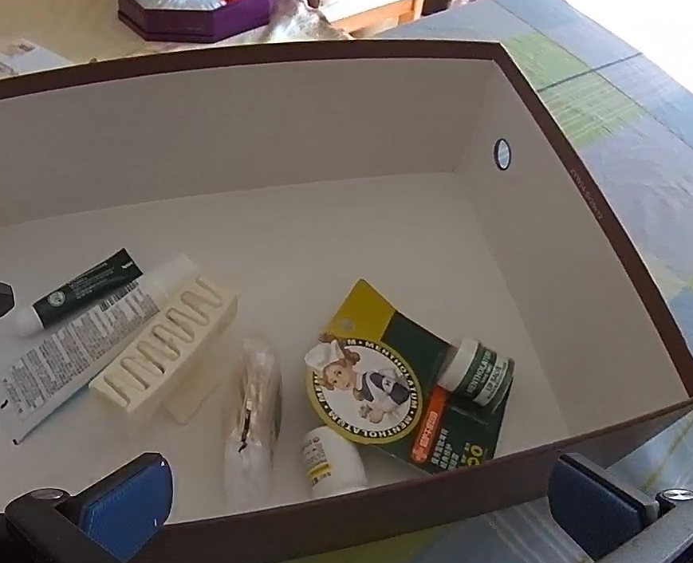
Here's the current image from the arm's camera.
What's the distance to the point at <33, 133> from the camera position? Round it. Reply in plain English. I'd estimate 12 inches.
Okay, the point at <13, 25> versus the point at <439, 299>: which one's closer to the camera? Reply in plain English. I'd say the point at <439, 299>.
Let me know the depth of the point at <187, 165>. Round it. Reply in plain English. Maybe 15 inches.
Find the real distance, not the image one, between the point at <187, 165> and the point at <439, 299>. Round it. Reply in plain English. About 7 inches, straight-line.
i need the depth for the point at <353, 8>
Round it. Reply in plain English. Maybe 48 inches.
